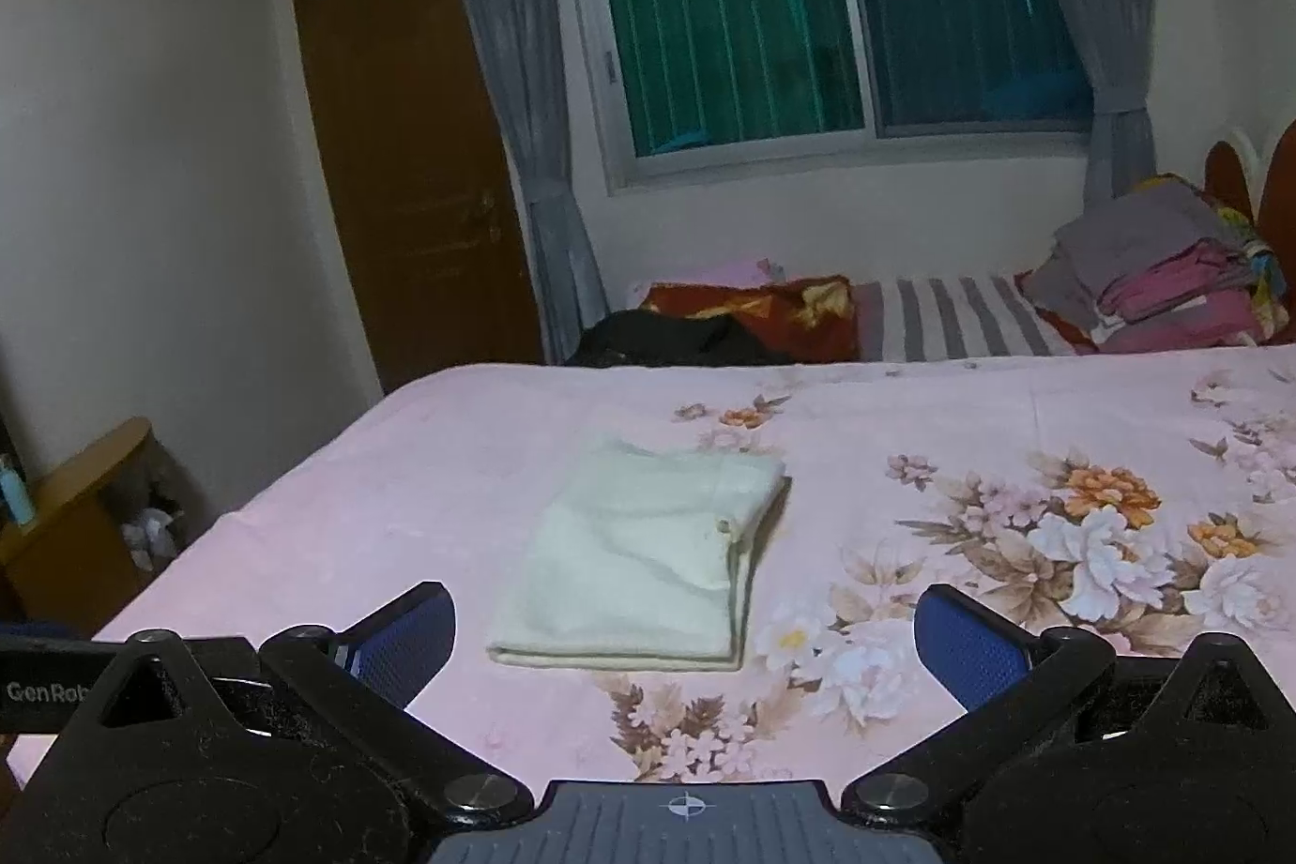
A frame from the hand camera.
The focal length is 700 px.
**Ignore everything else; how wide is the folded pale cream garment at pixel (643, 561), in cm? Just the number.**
18.3

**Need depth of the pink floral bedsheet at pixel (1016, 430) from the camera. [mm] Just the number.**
657

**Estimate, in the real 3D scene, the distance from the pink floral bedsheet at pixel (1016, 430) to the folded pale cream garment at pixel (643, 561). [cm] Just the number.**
40.8

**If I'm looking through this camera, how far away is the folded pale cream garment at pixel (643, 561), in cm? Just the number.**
51.6

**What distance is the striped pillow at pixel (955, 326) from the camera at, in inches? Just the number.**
67.3

